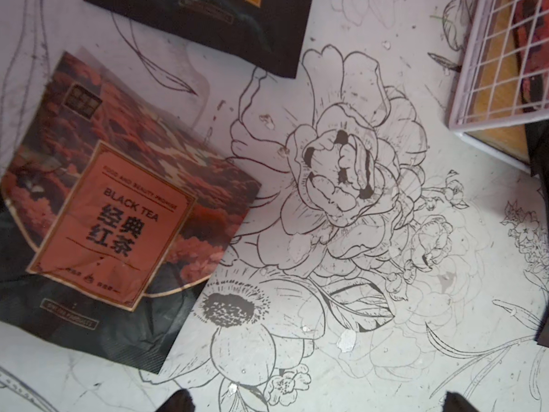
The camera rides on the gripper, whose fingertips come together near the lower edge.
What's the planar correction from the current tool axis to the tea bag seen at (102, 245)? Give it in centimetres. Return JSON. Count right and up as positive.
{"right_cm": -8, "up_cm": 3}
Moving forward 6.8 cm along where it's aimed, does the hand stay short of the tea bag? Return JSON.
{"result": false}
